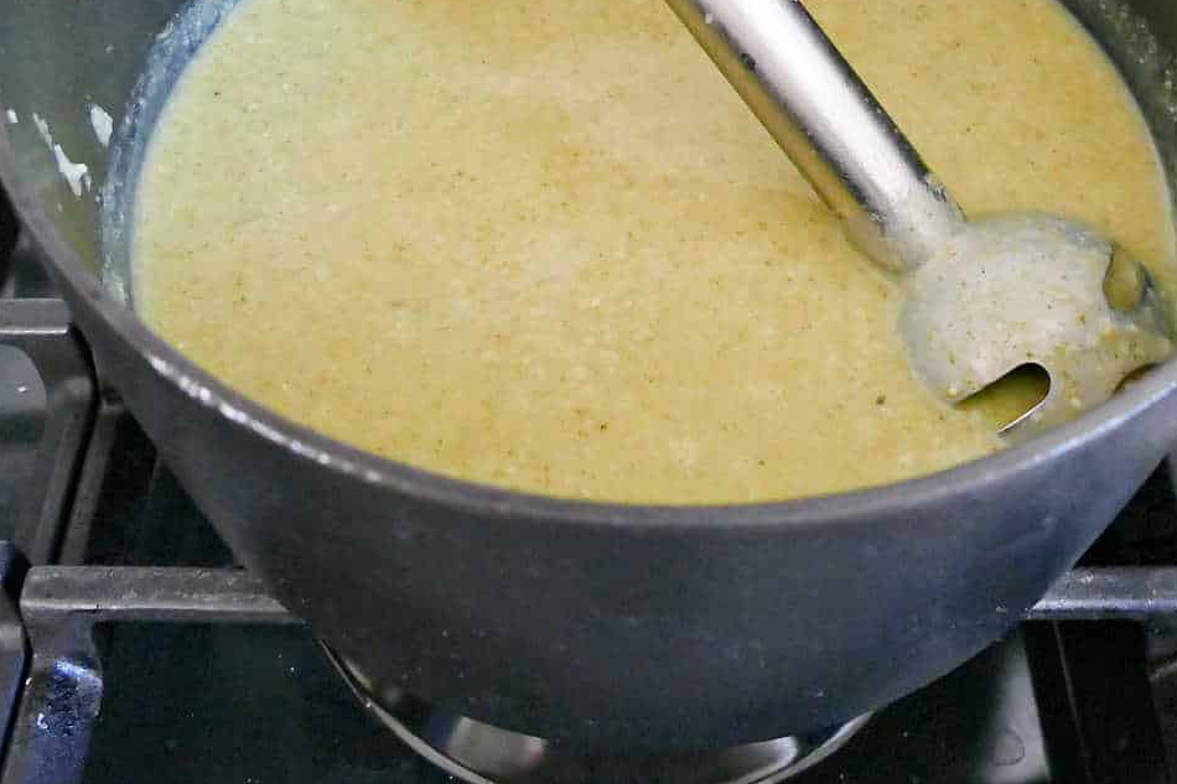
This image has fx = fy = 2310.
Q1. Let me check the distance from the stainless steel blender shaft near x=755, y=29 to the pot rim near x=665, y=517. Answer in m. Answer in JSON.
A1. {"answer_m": 0.161}

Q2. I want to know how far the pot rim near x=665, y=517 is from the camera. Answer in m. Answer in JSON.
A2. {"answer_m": 0.379}

